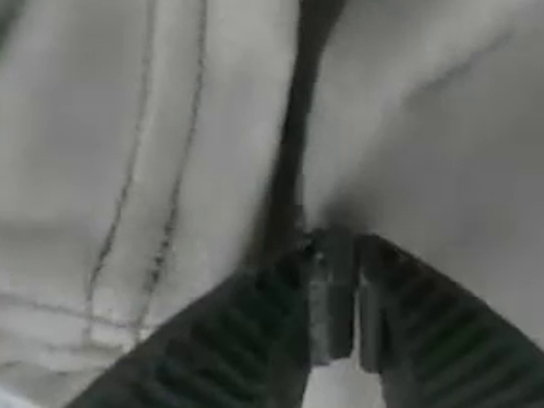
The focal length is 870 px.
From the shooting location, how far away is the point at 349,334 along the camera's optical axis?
13.0 centimetres

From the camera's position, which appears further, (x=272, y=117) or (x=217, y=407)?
(x=272, y=117)

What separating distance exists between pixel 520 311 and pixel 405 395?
0.06m

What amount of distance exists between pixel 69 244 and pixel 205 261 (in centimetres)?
2.4

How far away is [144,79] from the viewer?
0.14 meters

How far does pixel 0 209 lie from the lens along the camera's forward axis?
15.7 cm

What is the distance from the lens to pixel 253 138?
143 millimetres

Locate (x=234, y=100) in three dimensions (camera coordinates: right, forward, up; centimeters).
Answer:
(-0.6, 14.1, 1.7)

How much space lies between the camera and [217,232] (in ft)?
0.50

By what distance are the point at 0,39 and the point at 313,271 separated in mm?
64

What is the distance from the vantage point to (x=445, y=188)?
0.15m

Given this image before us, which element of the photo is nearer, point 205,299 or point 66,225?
point 205,299

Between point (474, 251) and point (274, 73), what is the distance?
0.05 m

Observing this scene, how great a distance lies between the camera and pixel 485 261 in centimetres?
15.0

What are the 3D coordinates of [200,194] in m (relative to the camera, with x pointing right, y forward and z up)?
(-0.012, 0.150, 0.002)

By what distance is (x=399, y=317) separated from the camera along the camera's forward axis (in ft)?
0.37

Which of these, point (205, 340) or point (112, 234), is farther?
point (112, 234)

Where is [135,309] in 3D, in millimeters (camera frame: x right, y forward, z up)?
(-24, 160, -18)

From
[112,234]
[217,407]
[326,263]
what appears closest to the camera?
[217,407]

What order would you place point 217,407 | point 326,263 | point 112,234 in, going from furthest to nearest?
point 112,234, point 326,263, point 217,407

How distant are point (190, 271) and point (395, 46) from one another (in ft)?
0.17

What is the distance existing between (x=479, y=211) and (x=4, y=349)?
0.09 m

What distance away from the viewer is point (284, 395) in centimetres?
11.1
